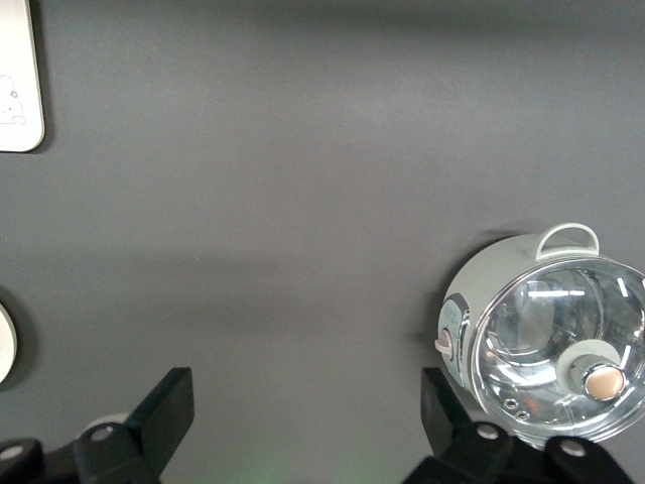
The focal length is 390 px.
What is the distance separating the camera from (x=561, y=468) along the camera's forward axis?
0.090 meters

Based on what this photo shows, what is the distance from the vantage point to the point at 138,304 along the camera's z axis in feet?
1.914

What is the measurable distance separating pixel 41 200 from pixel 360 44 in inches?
19.41

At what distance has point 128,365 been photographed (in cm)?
60.5

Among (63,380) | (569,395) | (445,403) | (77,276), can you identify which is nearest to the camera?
(445,403)

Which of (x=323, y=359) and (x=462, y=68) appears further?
(x=323, y=359)

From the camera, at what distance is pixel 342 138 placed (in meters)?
0.529

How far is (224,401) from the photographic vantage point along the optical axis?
2.027 ft

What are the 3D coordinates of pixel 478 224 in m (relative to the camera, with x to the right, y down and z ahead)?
(0.218, -0.027, 0.554)

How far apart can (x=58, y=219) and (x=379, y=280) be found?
472 millimetres

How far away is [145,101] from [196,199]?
145 mm

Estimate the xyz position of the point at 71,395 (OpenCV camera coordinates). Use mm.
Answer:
(-406, 243, 618)

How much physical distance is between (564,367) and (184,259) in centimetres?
51.8

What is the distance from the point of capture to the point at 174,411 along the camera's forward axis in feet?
0.443

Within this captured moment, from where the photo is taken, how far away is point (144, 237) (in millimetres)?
561

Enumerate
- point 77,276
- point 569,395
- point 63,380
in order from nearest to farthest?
point 569,395, point 77,276, point 63,380

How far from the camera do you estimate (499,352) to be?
1.722 ft

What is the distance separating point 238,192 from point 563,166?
0.453m

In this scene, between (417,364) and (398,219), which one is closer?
(398,219)

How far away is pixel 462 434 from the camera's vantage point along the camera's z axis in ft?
0.357

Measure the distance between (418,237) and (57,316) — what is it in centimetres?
55.5

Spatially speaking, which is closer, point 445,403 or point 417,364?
point 445,403

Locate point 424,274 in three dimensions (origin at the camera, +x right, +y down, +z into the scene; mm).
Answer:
(146, 46, 571)
